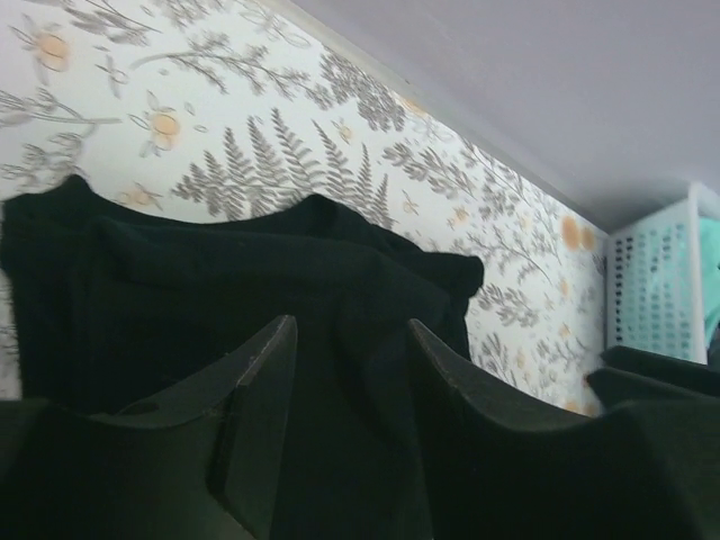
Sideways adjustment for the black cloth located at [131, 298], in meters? left by 0.097 m
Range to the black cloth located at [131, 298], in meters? 0.196 m
